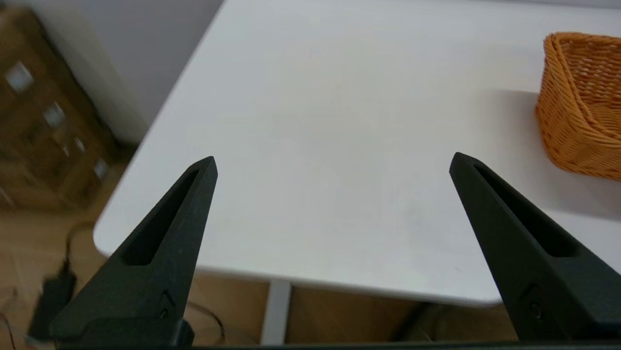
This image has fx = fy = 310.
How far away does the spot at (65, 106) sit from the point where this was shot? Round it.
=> 37 in
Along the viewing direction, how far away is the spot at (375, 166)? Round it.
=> 15 in
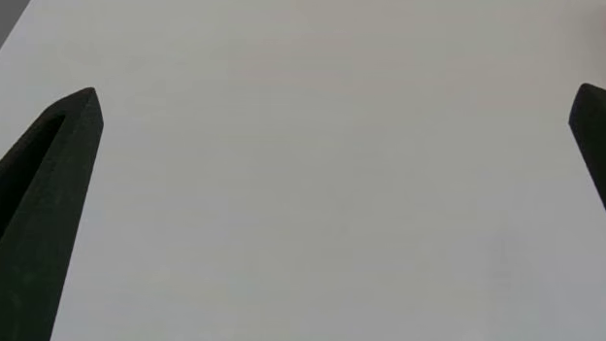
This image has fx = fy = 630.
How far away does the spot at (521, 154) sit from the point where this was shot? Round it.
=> 15 in
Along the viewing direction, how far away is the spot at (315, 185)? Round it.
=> 14 in
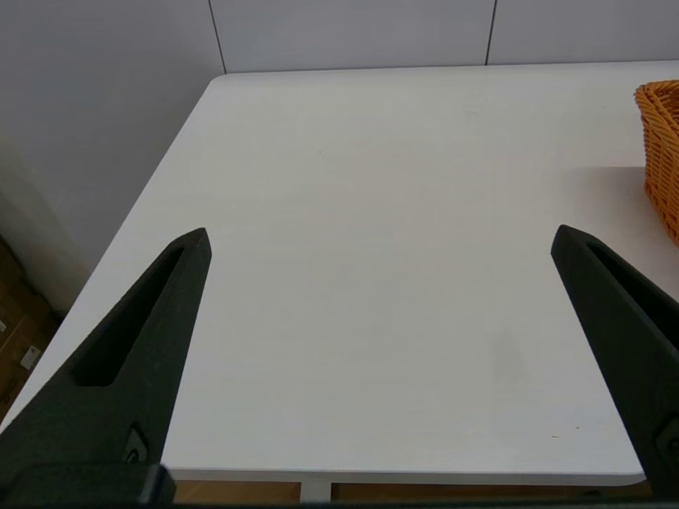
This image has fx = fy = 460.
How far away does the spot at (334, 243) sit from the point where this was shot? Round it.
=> 16 in
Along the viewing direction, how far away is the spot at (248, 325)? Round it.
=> 14 in
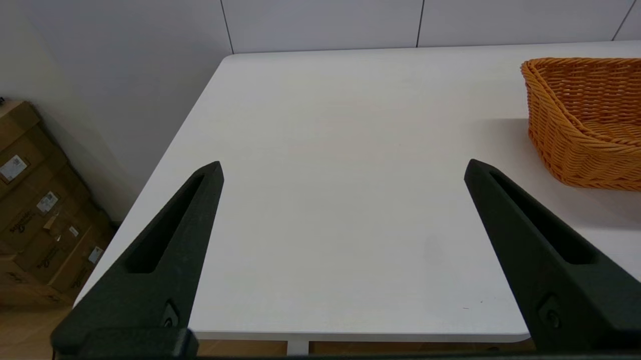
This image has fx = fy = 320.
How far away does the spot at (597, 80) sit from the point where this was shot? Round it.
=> 17 in
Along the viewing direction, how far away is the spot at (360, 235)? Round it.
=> 13 in
